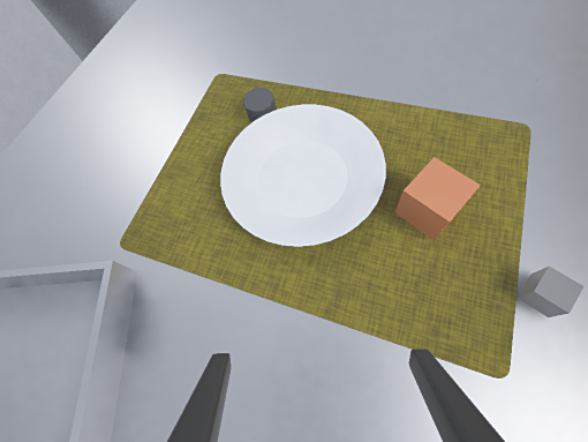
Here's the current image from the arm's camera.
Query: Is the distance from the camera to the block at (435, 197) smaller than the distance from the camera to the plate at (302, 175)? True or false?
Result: true
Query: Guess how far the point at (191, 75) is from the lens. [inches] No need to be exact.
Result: roughly 18 in
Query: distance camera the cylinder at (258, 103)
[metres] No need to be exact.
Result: roughly 0.37 m
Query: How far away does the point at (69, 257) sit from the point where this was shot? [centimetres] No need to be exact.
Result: roughly 36 cm
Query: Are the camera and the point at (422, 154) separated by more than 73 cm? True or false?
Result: false
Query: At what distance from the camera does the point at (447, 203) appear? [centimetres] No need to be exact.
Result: roughly 28 cm
